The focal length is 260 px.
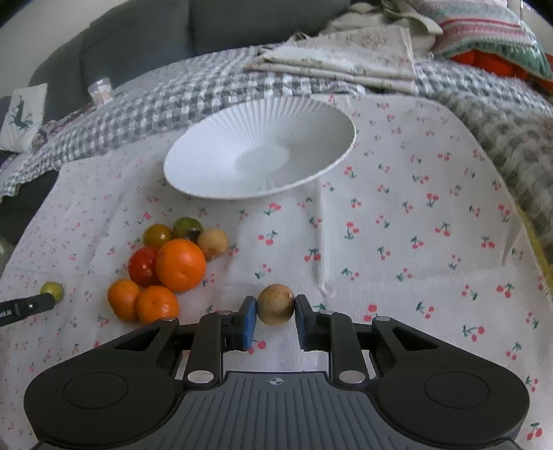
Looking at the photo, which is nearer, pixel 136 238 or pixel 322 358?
pixel 322 358

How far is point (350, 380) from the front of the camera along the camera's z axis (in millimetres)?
55

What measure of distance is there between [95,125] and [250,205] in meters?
0.481

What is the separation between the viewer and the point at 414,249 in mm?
184

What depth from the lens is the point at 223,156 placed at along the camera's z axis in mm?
301

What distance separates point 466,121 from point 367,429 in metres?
0.364

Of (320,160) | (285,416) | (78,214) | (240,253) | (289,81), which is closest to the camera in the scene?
(285,416)

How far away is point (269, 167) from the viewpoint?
0.916 ft

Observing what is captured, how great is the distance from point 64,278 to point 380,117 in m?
0.468

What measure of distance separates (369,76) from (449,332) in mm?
394

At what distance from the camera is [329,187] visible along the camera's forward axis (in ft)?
0.809

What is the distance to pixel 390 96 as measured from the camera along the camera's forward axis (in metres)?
0.319

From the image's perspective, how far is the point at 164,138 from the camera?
0.393 metres

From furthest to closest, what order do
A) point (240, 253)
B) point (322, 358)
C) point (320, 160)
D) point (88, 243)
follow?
point (88, 243) → point (320, 160) → point (240, 253) → point (322, 358)

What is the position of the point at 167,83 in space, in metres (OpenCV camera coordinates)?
(-0.240, -0.339, 0.449)

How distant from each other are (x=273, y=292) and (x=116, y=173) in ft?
1.247

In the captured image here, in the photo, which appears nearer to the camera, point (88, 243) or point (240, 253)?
point (240, 253)

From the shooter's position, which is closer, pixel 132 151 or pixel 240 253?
pixel 240 253

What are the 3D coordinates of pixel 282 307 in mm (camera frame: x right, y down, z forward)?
(3, 36, 134)

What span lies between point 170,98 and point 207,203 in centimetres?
29.6

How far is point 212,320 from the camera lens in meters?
0.087

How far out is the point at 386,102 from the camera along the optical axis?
314 mm

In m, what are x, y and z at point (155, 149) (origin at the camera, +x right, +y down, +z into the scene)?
(-0.204, -0.151, 0.378)
